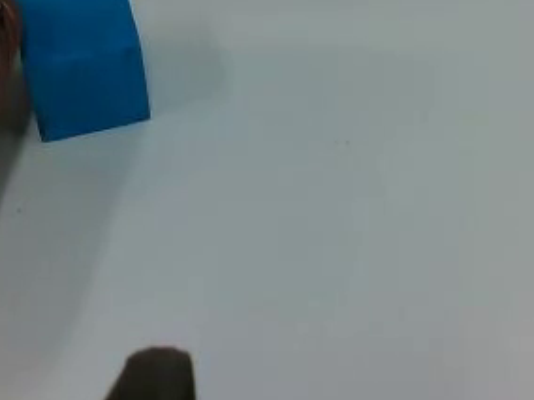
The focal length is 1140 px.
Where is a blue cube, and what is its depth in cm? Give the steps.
Pixel: (83, 61)
Opposite edges: (23, 67), (139, 43)
Span in the image = √((139 - 23)² + (67 - 43)²) = 118 px
Actual span ≈ 4.8 cm
Depth = focal length × actual span / span in the image = 1140 × 4.8 / 118 = 46.4 cm
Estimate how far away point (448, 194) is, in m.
0.475
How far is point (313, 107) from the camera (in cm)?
50.8
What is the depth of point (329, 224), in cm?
46.8
